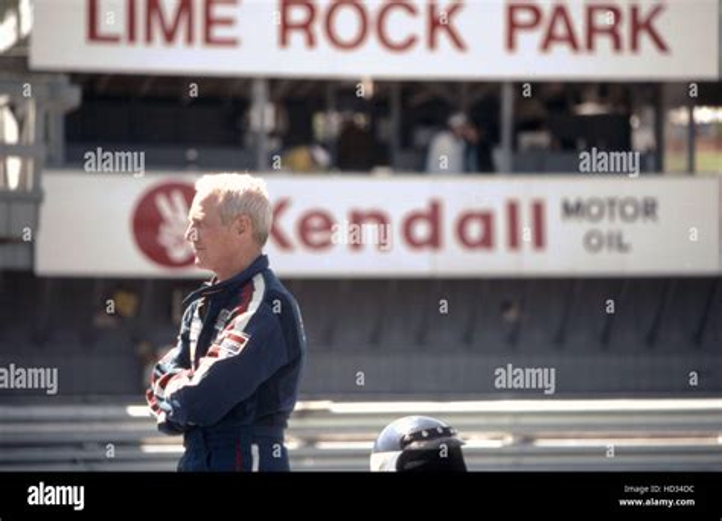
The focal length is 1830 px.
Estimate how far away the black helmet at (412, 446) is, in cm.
485.2
